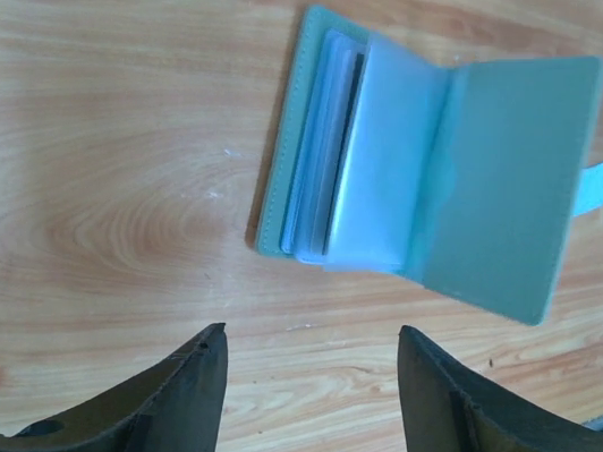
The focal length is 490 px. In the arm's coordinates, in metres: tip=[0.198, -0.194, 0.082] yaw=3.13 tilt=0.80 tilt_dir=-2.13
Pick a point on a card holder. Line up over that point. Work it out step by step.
Card holder: at (429, 172)
Spot straight below the gripper: (229, 279)
Error right in the picture ~ 0.090 m
Error up in the picture ~ 0.047 m
Picture right, in the arm's axes = (cos(yaw), sin(yaw)) = (cos(3.13), sin(3.13)) = (-1.000, 0.012)
Picture up, in the arm's axes = (-sin(yaw), cos(yaw)) = (-0.012, -1.000)
Move = error right * picture right + error up * picture up = 0.090 * (-1.000, 0.012) + 0.047 * (-0.012, -1.000) = (-0.091, -0.046) m
Target = tip + move = (0.198, -0.194) + (-0.091, -0.046) = (0.107, -0.240) m
Length of the move = sqrt((-0.091)**2 + (-0.046)**2) = 0.102 m
Already lined up (within 0.02 m)? 0.102 >= 0.02, so no
